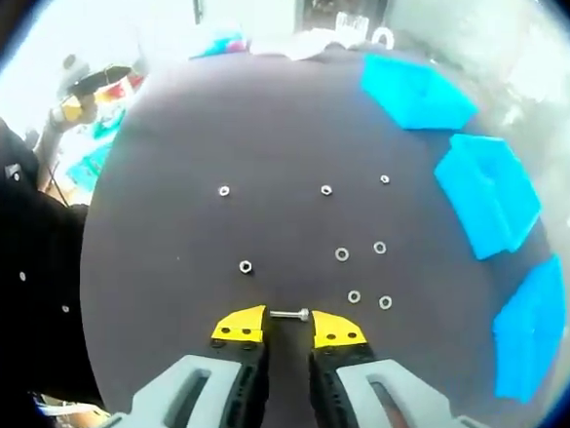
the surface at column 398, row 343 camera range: 10.7 cm
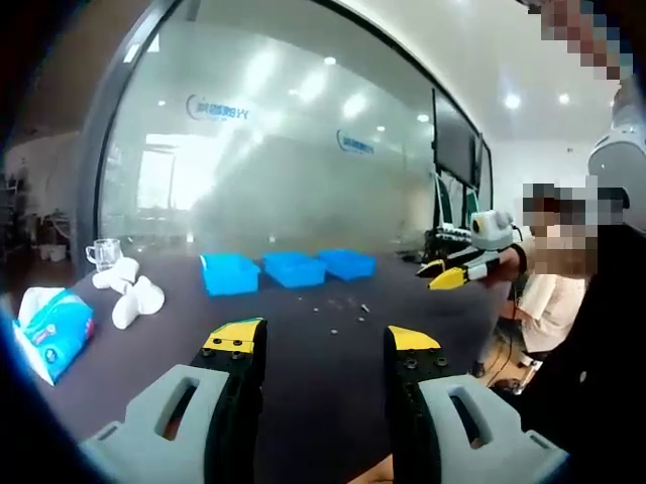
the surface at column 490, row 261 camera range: 27.5 cm
